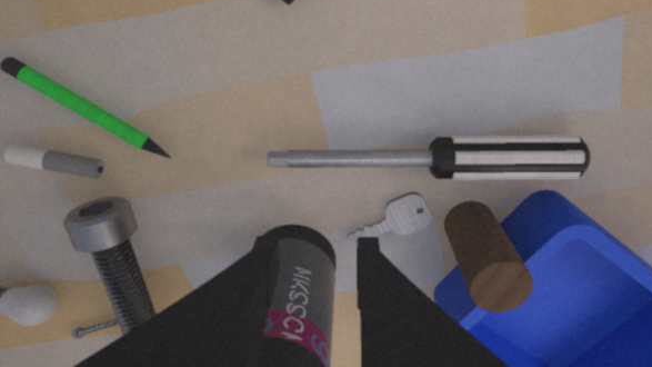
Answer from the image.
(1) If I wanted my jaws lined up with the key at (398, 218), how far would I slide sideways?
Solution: Right 3.8 cm
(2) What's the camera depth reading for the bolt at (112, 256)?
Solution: ~21.9 cm
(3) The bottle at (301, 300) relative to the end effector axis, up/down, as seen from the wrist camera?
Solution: Down 4.4 cm
